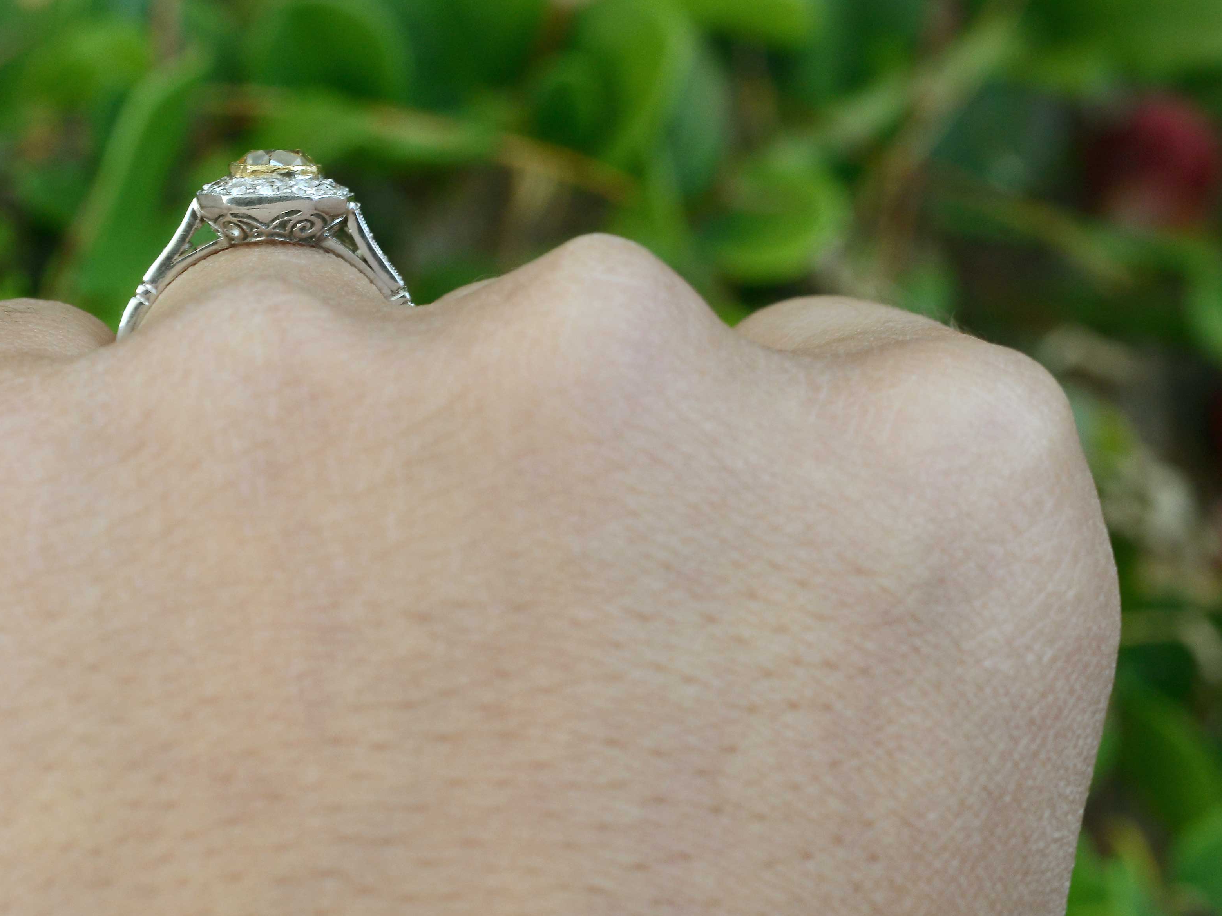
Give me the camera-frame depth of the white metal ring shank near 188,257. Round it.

From the viewpoint of this photo, the white metal ring shank near 188,257 is 0.14 metres away.

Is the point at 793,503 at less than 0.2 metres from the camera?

Yes.

